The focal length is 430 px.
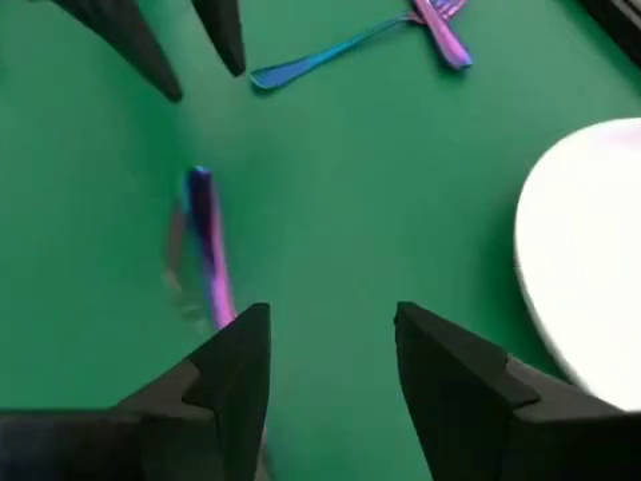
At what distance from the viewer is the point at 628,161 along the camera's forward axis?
0.844ft

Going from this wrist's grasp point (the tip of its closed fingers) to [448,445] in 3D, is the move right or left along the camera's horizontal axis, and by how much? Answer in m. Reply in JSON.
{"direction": "right", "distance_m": 0.020}

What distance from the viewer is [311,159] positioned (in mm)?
258

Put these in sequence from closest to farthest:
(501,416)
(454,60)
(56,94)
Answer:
(501,416) < (56,94) < (454,60)

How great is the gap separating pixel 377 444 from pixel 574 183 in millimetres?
177

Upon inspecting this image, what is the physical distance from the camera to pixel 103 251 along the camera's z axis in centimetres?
21.7

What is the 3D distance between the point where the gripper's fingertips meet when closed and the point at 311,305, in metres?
0.107

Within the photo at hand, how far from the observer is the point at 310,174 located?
9.94 inches

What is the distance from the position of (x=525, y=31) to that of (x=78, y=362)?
0.367 m

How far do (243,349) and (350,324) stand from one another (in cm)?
14.1

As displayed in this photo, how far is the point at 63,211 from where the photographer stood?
225 millimetres

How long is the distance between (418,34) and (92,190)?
24.9cm

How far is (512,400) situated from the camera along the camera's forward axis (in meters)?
0.063

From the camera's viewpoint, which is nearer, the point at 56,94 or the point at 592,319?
the point at 592,319

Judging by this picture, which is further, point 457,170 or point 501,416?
point 457,170

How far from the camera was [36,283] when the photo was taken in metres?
0.205

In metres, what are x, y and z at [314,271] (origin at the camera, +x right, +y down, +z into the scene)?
(-0.004, 0.016, 0.224)

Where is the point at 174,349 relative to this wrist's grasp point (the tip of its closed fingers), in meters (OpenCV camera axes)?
(-0.072, 0.032, 0.089)

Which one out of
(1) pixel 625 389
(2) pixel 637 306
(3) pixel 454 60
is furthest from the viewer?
(3) pixel 454 60

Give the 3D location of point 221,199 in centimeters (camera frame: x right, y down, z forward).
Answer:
(-5.6, -2.3, 23.9)

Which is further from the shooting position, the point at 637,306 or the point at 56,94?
the point at 56,94

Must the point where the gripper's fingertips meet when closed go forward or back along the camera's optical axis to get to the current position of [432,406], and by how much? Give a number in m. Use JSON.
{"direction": "back", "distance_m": 0.026}

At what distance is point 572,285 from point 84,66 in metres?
0.322

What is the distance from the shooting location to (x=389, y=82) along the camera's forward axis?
0.966 ft

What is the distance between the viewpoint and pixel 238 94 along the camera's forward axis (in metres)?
0.277

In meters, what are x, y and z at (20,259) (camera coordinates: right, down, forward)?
(-0.155, 0.010, 0.210)

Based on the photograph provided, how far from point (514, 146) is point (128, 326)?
0.247m
